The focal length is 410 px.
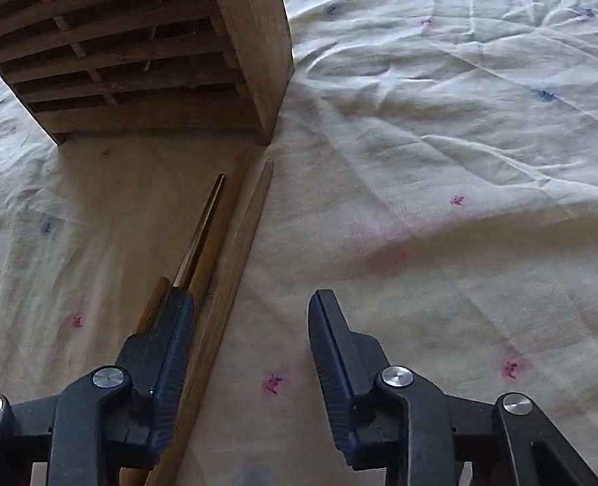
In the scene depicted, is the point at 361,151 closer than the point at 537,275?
No

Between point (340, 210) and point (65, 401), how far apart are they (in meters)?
0.114

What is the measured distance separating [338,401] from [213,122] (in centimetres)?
13.5

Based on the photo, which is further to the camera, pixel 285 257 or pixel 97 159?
pixel 97 159

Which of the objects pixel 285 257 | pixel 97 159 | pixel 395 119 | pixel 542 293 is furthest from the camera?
pixel 97 159

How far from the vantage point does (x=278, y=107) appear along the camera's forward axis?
0.185m

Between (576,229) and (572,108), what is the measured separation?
66 mm

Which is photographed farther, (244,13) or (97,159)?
(97,159)

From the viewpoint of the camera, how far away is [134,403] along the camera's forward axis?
7.8 centimetres

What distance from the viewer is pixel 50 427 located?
6.7 cm

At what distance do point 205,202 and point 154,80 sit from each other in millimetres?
57

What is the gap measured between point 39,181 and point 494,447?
0.238 meters

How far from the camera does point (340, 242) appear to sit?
0.148 meters

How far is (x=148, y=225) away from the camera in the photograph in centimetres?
16.8

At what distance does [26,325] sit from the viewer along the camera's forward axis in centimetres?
15.2

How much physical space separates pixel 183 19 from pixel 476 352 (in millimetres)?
150

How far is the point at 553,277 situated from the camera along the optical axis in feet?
0.406

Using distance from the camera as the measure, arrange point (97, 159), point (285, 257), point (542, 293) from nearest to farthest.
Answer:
1. point (542, 293)
2. point (285, 257)
3. point (97, 159)

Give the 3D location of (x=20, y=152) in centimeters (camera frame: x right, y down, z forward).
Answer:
(-17.7, -5.4, 21.6)

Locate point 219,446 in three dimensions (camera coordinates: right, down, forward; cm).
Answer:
(-2.3, 6.5, 11.9)

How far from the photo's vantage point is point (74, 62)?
15.3cm

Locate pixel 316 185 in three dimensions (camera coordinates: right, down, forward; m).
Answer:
(0.007, -0.022, 0.162)

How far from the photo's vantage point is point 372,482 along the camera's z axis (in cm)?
10.6
